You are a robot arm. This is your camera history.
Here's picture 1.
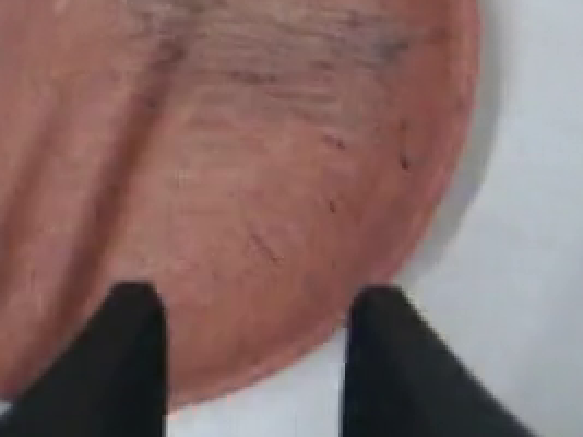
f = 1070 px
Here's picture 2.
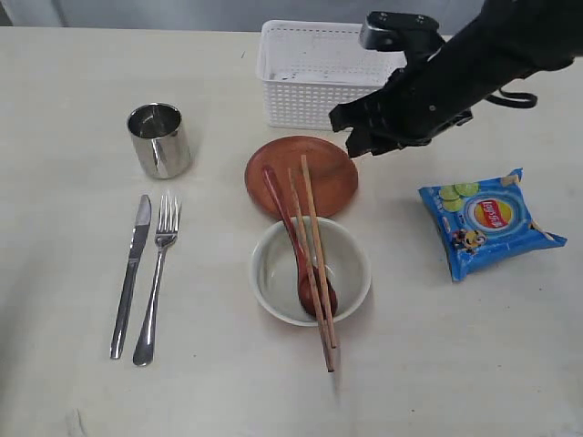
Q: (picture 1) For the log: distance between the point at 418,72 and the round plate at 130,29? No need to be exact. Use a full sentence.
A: The vector from the point at 418,72 to the round plate at 130,29 has a length of 63 mm.
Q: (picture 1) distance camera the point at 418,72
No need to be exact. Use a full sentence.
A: The depth of the point at 418,72 is 203 mm.
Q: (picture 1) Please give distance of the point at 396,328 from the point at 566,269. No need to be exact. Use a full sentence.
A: The point at 396,328 and the point at 566,269 sit about 108 mm from each other.
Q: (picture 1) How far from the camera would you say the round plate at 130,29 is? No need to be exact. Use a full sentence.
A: The image puts the round plate at 130,29 at a depth of 225 mm.
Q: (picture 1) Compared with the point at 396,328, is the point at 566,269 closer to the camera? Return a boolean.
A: False
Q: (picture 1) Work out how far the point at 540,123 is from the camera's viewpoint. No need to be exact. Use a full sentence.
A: The point at 540,123 lies at roughly 209 mm from the camera.
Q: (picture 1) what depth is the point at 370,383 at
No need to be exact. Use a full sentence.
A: Measured from the camera, the point at 370,383 is 103 mm away.
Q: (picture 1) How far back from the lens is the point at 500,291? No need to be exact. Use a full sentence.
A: Measured from the camera, the point at 500,291 is 212 mm away.
